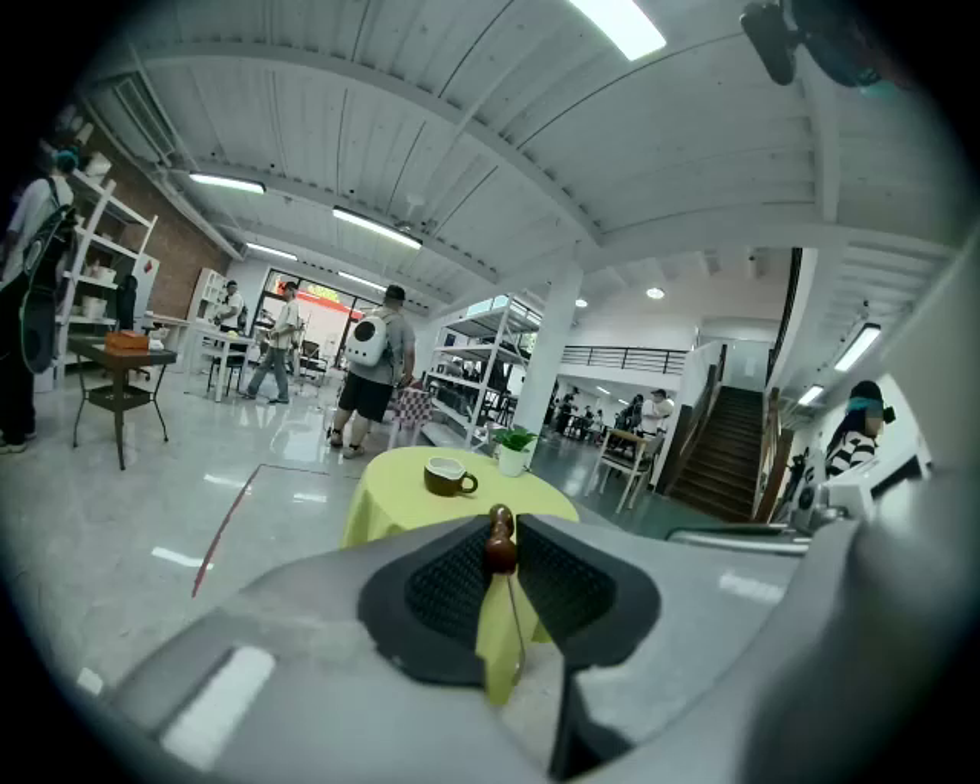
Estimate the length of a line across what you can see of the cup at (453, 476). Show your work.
True span ~ 11.3 cm
Endpoints: (424, 476), (473, 476)
Span in pixels = 473 - 424 = 49 px
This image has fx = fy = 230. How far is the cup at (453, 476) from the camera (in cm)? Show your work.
Depth = focal length * true span / span in pixels = 230 * 11.3 / 49 = 53.0 cm
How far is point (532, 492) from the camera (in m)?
0.673
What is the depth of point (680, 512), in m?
2.029
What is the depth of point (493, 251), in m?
2.763
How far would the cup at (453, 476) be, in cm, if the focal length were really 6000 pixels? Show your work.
Depth = focal length * true span / span in pixels = 6000 * 11.3 / 49 = 1383.7 cm
